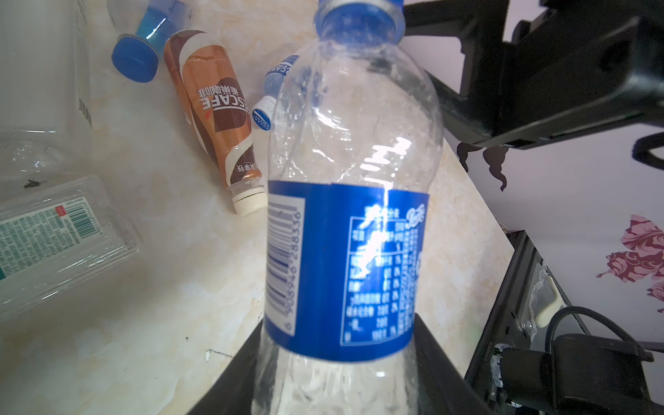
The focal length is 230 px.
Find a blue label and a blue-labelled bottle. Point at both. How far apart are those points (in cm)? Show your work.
Blue label: at (344, 232), depth ≈ 5.7 cm
Blue-labelled bottle: at (356, 139), depth ≈ 6.6 cm
Offset in the image plane ≈ 2.4 cm
Depth offset = 6.6 - 5.7 = 0.9 cm
Distance = sqrt(offset in the image plane^2 + depth offset^2) = sqrt(2.4^2 + 0.9^2) = 2.6 cm
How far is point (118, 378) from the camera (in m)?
0.163
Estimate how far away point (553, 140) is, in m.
0.100
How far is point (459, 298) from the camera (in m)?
0.361
